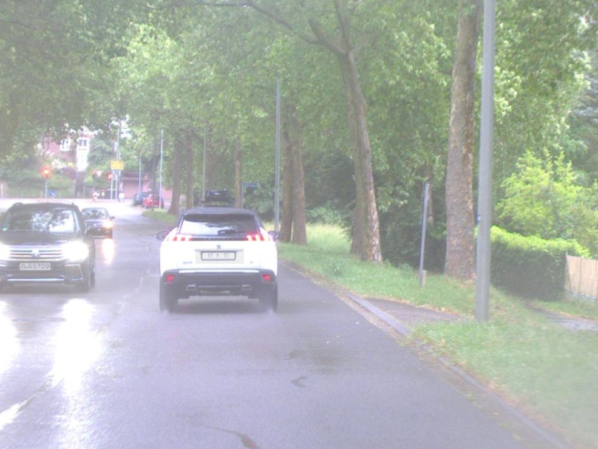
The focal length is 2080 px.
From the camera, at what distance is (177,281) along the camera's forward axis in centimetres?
2975

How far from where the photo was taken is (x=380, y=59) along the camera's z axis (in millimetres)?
54041

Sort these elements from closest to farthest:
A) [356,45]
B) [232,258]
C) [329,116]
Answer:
[232,258]
[356,45]
[329,116]

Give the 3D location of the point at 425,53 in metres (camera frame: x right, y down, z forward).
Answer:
(2.98, -4.01, 48.98)

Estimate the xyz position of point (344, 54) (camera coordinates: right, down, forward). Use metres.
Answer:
(1.25, -4.64, 57.42)

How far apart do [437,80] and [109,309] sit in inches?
1092

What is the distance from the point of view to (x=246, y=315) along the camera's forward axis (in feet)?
96.1

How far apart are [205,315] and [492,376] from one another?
1147 cm

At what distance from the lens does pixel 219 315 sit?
2952 cm

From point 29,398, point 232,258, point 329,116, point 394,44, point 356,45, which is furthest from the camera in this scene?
point 329,116

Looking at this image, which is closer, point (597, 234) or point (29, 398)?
point (29, 398)

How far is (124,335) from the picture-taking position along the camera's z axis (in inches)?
979

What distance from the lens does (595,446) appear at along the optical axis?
13.1 m

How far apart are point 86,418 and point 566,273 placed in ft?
160

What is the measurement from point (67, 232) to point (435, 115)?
27761 millimetres

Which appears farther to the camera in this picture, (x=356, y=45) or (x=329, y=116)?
(x=329, y=116)

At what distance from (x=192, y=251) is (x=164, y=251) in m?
0.39

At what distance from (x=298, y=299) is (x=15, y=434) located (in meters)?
15.6

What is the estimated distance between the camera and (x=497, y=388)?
17.3m

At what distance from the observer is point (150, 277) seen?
2980cm

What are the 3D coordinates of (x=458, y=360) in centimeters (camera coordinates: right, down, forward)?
(159, 134, 2068)

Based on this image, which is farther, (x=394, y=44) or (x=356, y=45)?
(x=356, y=45)

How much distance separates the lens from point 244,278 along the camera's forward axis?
29652mm
